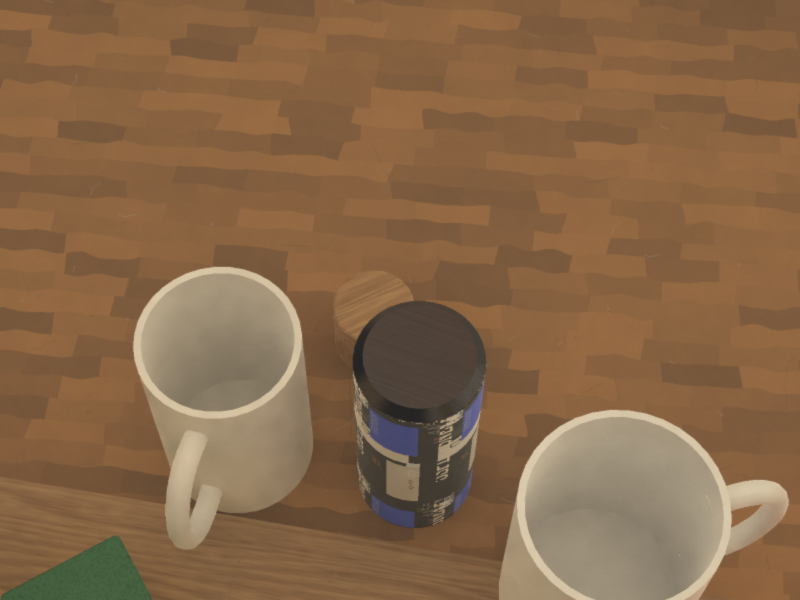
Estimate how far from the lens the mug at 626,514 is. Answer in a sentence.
I'd estimate 73.0 cm.
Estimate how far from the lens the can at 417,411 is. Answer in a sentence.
I'd estimate 62.0 cm.
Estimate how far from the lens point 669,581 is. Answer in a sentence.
I'd estimate 72.0 cm.
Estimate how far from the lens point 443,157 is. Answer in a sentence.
I'd estimate 82.9 cm.
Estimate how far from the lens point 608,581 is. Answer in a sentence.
I'd estimate 72.0 cm.
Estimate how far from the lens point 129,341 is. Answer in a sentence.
I'd estimate 78.0 cm.
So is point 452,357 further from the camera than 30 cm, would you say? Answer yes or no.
yes
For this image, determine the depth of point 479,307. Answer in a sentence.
It's roughly 79.0 cm from the lens.
